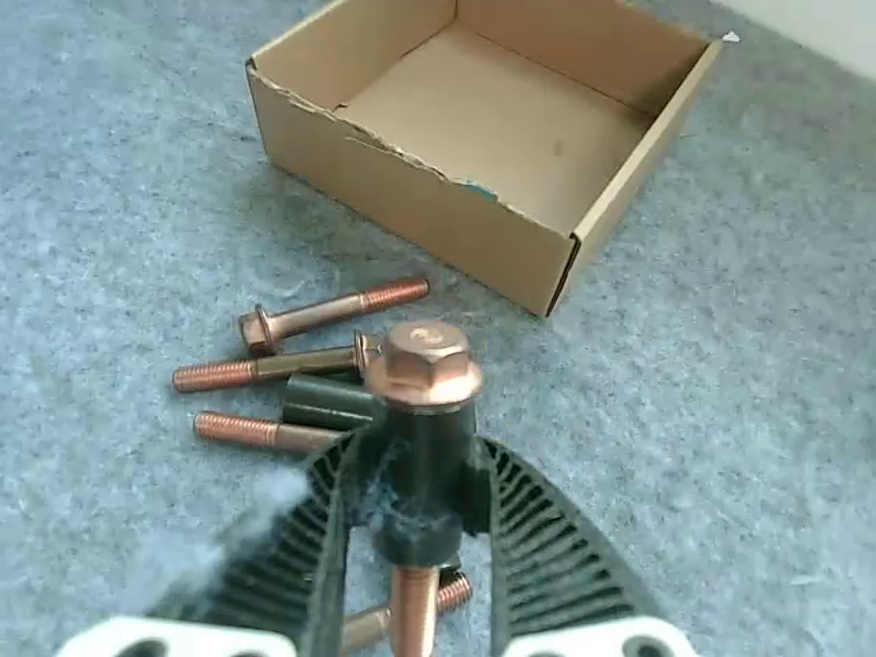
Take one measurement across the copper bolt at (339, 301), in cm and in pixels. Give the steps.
Real size ≈ 6.3 cm
Edge pixels: (242, 338), (396, 280)
Apparent size = sqrt((396 - 242)^2 + (338 - 280)^2) = 165 px
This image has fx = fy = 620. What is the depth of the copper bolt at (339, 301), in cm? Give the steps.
Depth = focal length * real size / apparent size = 620 * 6.3 / 165 = 23.7 cm
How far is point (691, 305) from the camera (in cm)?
26.4
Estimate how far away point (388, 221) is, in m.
0.262
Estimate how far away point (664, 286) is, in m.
0.268
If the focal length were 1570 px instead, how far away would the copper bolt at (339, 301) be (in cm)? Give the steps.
Depth = focal length * real size / apparent size = 1570 * 6.3 / 165 = 59.9 cm
